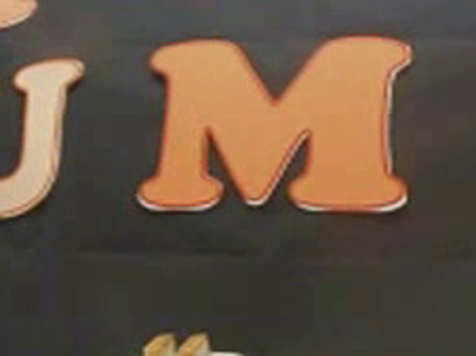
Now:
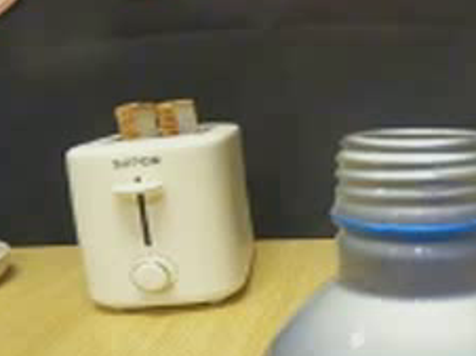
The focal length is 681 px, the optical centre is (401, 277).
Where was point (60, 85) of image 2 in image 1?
[81, 284]
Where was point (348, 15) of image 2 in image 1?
[342, 247]
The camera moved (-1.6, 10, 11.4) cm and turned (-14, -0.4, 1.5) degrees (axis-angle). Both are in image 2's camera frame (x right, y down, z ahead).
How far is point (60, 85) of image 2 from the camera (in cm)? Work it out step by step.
In image 1: (81, 284)
Lens distortion: too large to triangulate
Estimated depth ≈ 82.6 cm
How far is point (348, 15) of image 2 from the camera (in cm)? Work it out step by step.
In image 1: (342, 247)
Lens distortion: too large to triangulate
Estimated depth ≈ 80.0 cm
